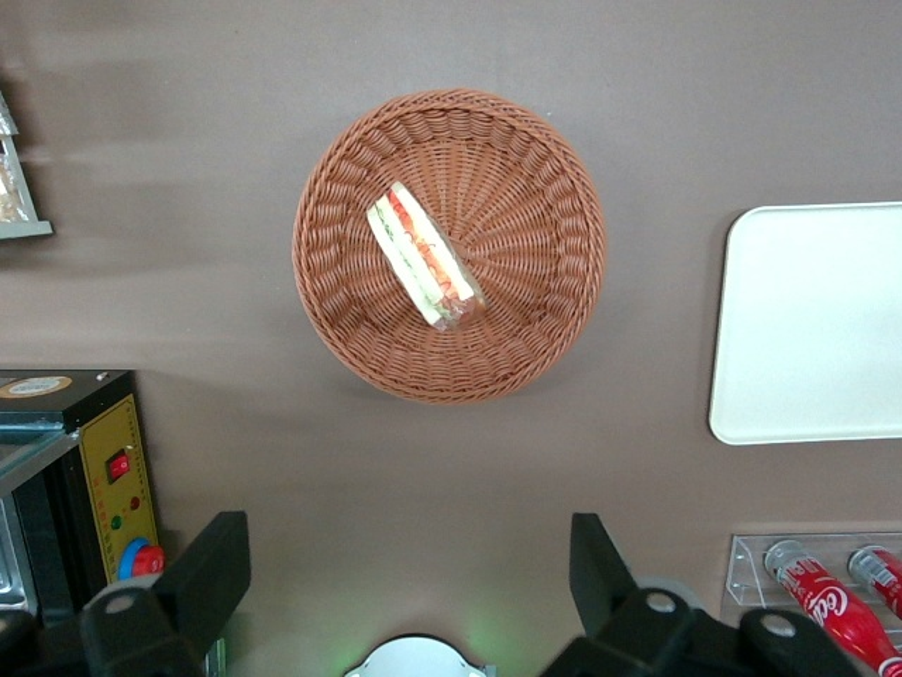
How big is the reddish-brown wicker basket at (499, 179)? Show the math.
Real size: about 28.8 cm
Edge pixels: (448, 90), (448, 402)
Apparent size = 402 - 90 = 312 px
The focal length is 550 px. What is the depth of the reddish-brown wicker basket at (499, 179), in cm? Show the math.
Depth = focal length * real size / apparent size = 550 * 28.8 / 312 = 50.8 cm
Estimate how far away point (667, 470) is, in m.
0.640
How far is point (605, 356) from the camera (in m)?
0.600
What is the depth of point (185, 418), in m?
0.610
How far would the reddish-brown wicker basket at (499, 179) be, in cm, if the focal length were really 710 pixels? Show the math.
Depth = focal length * real size / apparent size = 710 * 28.8 / 312 = 65.5 cm
